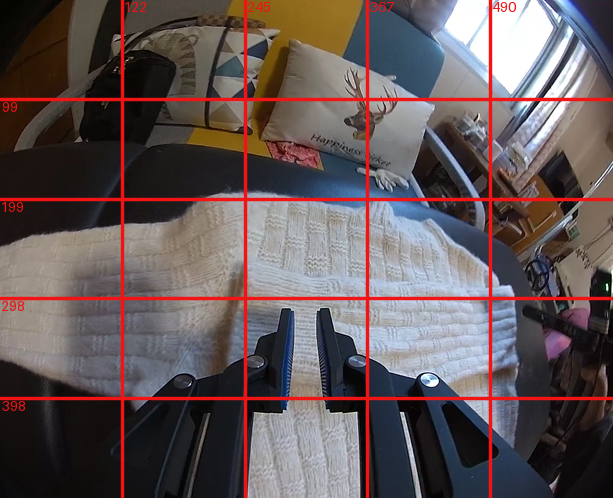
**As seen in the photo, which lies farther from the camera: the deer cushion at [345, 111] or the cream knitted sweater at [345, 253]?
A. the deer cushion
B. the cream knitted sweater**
A. the deer cushion

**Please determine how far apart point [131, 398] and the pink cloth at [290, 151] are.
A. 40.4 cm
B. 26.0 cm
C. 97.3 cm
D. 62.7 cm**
D. 62.7 cm

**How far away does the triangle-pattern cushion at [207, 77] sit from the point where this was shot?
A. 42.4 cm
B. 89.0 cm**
A. 42.4 cm

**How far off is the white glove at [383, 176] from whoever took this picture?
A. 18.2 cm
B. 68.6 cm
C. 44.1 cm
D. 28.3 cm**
B. 68.6 cm

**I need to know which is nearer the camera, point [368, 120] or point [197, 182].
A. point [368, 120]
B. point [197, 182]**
B. point [197, 182]

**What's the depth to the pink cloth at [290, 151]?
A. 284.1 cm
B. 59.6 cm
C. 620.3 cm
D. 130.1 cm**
B. 59.6 cm

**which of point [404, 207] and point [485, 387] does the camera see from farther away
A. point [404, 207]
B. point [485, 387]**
A. point [404, 207]

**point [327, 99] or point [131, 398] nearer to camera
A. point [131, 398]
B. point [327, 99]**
A. point [131, 398]

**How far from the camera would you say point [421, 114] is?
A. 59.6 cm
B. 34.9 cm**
A. 59.6 cm

